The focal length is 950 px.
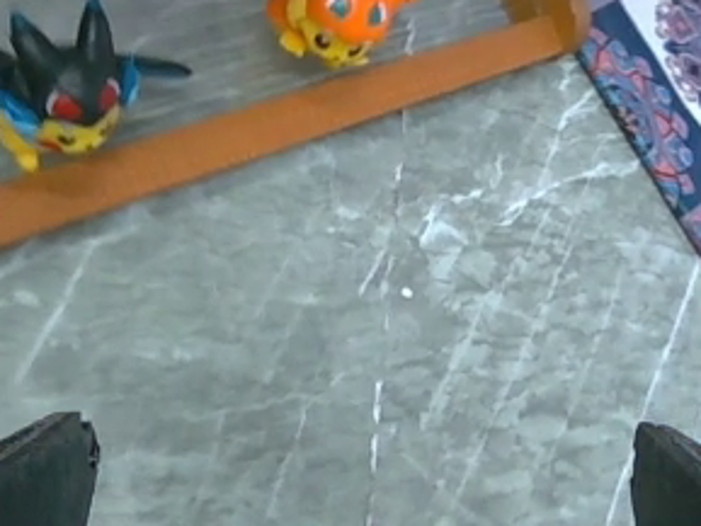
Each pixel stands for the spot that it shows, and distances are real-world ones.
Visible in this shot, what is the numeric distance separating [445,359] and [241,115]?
13.7 cm

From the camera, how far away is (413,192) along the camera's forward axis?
43.6 centimetres

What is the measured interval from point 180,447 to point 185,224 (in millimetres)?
89

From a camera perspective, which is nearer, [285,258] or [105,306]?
[105,306]

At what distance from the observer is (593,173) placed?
0.49 metres

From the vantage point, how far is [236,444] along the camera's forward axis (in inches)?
14.43

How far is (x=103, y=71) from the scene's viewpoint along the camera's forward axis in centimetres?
30.2

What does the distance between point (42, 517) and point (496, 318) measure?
0.33 m

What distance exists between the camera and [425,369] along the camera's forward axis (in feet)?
1.35

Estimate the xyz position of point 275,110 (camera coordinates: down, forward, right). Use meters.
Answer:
(-0.061, 0.388, -0.030)

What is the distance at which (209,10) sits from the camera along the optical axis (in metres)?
0.41

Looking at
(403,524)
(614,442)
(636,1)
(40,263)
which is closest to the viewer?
(40,263)

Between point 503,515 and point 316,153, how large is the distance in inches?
7.00

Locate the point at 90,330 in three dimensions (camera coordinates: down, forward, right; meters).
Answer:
(0.026, 0.355, -0.096)

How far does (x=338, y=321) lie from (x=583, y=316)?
0.436 feet

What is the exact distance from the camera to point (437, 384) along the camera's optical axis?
41.3cm

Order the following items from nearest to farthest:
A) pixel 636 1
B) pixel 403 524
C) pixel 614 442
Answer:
pixel 403 524, pixel 614 442, pixel 636 1

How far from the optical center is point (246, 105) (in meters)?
0.40

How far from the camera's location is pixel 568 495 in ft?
1.40

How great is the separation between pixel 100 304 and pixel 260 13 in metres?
0.15

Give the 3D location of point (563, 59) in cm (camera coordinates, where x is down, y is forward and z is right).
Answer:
(-10.6, 50.1, 11.2)

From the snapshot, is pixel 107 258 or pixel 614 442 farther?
pixel 614 442
